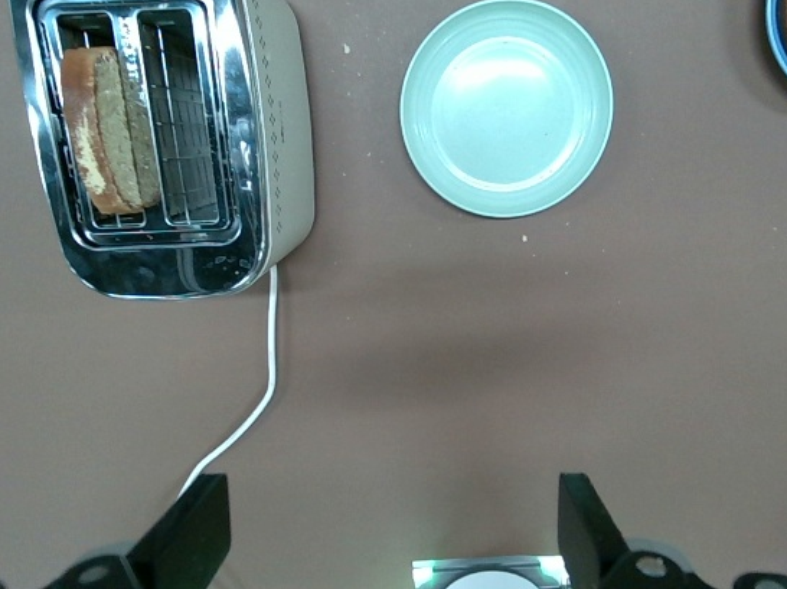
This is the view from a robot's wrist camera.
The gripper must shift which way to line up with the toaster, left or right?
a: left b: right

a

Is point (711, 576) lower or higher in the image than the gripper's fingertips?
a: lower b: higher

a

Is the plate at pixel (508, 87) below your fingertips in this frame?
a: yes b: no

b

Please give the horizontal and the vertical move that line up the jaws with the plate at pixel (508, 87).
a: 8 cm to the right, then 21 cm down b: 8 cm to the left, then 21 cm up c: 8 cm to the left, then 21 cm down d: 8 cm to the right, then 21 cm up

d

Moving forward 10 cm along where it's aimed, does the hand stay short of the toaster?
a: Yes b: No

a

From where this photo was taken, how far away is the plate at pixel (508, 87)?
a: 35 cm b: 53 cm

b

